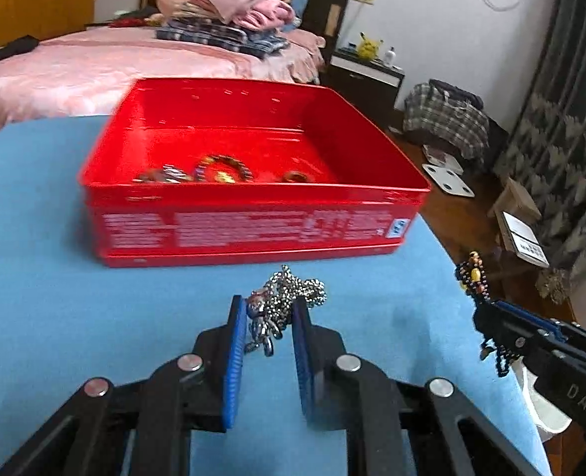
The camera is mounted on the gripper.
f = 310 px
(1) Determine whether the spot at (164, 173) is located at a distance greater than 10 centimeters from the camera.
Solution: yes
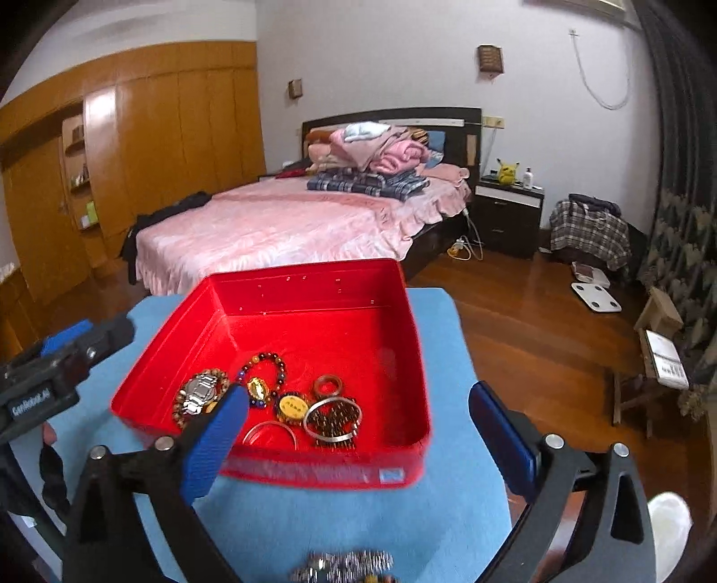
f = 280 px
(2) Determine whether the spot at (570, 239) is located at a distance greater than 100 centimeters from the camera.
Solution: yes
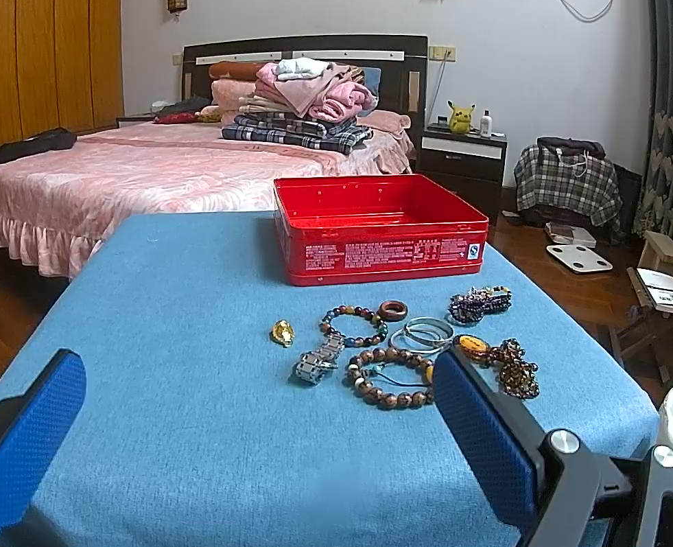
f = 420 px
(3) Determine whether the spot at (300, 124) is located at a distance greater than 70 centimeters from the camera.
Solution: yes
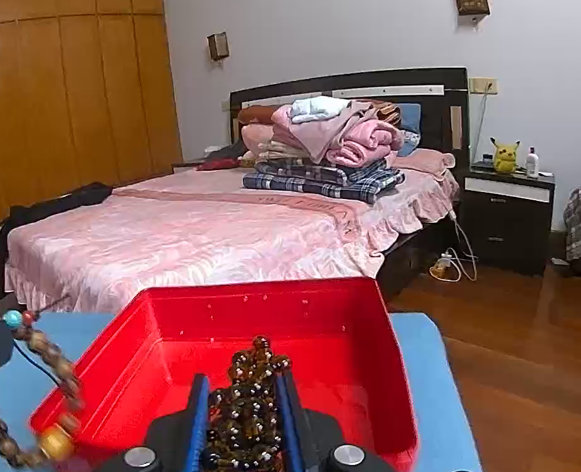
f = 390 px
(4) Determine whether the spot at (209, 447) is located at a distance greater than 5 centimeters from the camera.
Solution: yes
